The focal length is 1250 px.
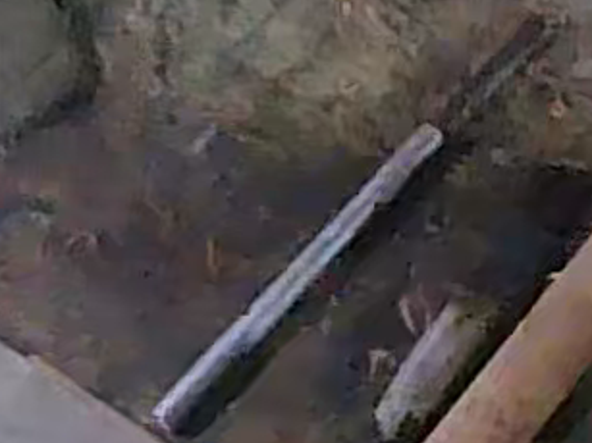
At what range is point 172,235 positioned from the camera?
1.760ft

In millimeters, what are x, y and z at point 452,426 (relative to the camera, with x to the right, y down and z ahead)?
(60, 79, 481)

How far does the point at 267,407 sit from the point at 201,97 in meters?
0.146

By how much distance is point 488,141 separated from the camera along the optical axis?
0.542 m

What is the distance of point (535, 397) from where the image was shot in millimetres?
487

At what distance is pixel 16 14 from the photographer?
57.6cm

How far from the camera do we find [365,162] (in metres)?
0.536

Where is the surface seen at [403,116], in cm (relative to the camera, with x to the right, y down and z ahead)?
(4.7, -4.6, 54.4)

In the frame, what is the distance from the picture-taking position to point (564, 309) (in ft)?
1.643

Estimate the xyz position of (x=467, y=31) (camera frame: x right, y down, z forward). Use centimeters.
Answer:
(7.7, -8.5, 56.1)

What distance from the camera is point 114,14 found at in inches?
22.68

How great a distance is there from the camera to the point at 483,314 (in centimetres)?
50.0

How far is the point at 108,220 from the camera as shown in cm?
54.2
